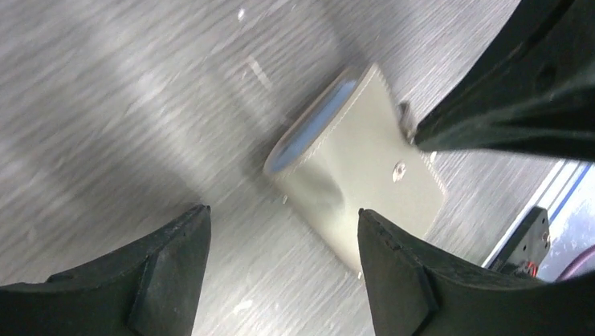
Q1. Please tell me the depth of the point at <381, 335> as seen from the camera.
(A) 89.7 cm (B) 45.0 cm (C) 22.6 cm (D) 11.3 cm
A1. D

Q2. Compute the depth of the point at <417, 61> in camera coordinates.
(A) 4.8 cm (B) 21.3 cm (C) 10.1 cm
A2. B

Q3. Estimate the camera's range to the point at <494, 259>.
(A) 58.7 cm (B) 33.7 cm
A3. B

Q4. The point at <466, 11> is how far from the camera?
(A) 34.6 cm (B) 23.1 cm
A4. B

